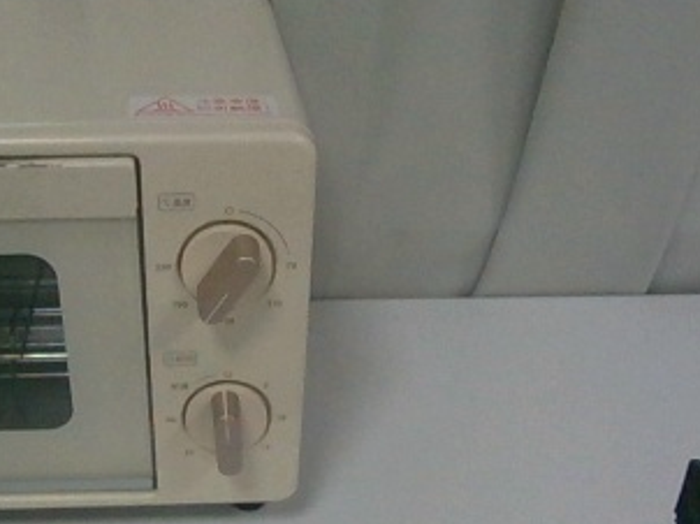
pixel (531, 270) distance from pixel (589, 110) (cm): 12.3
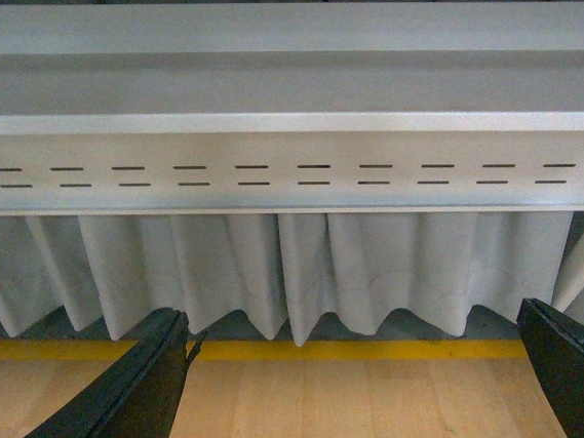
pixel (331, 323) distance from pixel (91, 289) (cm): 48.8
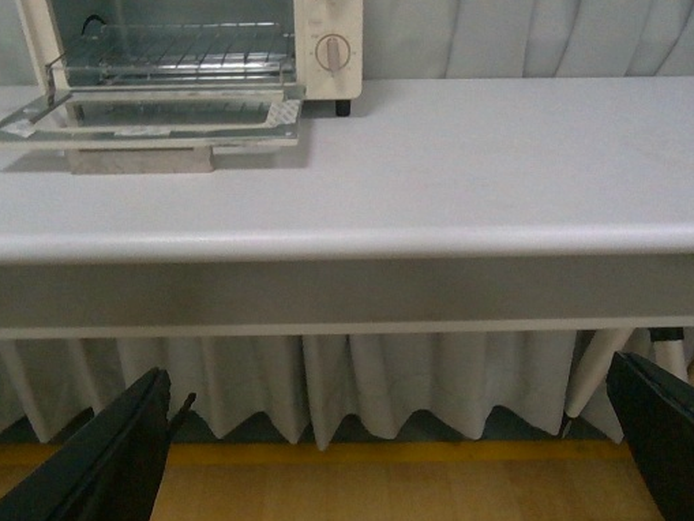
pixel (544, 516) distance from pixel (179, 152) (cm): 86.7
